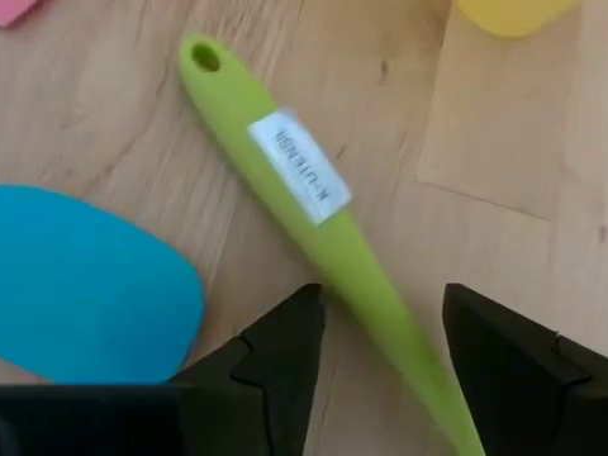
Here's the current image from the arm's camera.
In this photo, which edge of the blue spatula at pixel (53, 285) faces toward the green utensil at pixel (313, 214): right or left? right
Would shifting the gripper slightly leftward, as seen by the camera, bring it nearer to the blue spatula at pixel (53, 285)? yes
